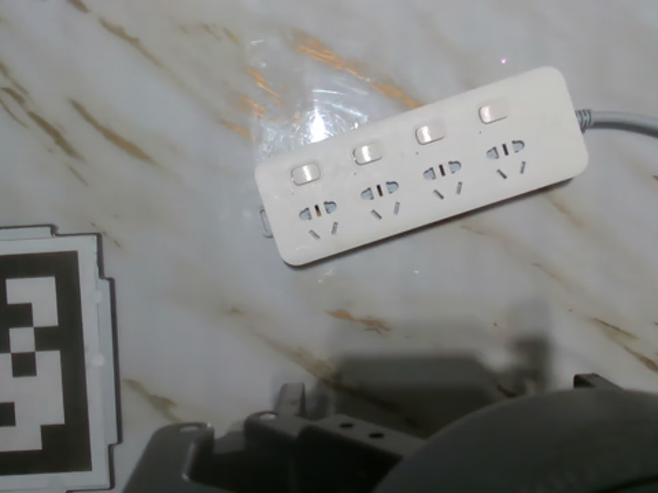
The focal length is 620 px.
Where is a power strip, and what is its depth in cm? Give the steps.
Pixel: (469, 151)
Opposite edges: (267, 218), (574, 116)
Size in pixels = sqrt((574 - 267)^2 + (218 - 116)^2) = 324 px
Actual size: about 20.6 cm
Distance from the camera = focal length * actual size / size in pixels = 620 * 20.6 / 324 = 39.4 cm
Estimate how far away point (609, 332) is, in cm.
42.7
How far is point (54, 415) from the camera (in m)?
0.426
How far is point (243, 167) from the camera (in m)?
0.426
